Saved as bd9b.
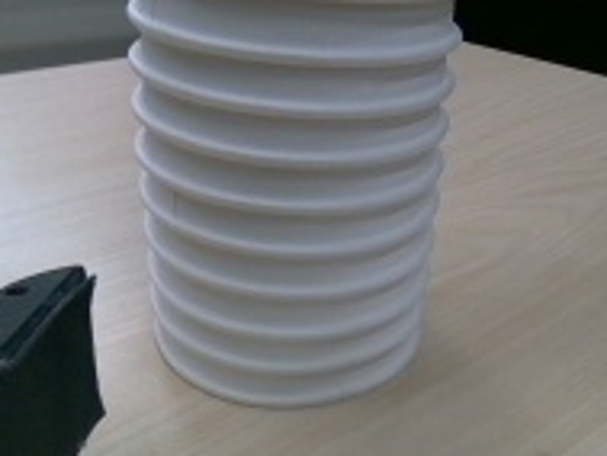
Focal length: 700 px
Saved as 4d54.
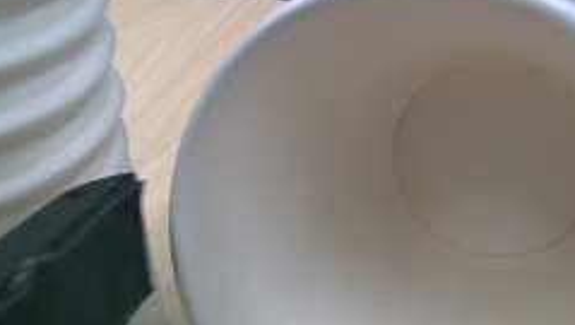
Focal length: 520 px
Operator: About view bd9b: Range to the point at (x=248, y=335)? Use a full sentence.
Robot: The point at (x=248, y=335) is at a depth of 186 mm.
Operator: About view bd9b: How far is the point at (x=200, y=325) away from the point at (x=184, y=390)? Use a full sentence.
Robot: Taking depth into account, the point at (x=200, y=325) and the point at (x=184, y=390) are 23 mm apart.
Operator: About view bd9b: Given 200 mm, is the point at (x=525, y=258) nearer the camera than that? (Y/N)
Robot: N
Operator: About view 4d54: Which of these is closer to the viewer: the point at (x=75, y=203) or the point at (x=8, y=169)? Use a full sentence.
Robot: Of the point at (x=75, y=203) and the point at (x=8, y=169), the shallower in depth is the point at (x=75, y=203).
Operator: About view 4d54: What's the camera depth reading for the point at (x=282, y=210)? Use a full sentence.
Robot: The distance between the lens and the point at (x=282, y=210) is 101 mm.
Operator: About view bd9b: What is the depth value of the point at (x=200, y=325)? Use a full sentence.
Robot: In camera coordinates, the point at (x=200, y=325) has a depth of 192 mm.
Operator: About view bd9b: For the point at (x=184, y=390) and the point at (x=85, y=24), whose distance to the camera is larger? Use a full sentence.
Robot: Between the point at (x=184, y=390) and the point at (x=85, y=24), the more distant from the lens is the point at (x=85, y=24).
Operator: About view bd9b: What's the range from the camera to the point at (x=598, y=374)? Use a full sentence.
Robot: The z-distance from the camera to the point at (x=598, y=374) is 216 mm.
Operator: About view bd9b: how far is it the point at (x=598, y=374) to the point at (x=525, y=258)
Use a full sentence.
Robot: The distance from the point at (x=598, y=374) to the point at (x=525, y=258) is 73 mm.
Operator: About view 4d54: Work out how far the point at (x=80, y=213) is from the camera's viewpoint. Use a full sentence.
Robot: The depth of the point at (x=80, y=213) is 75 mm.
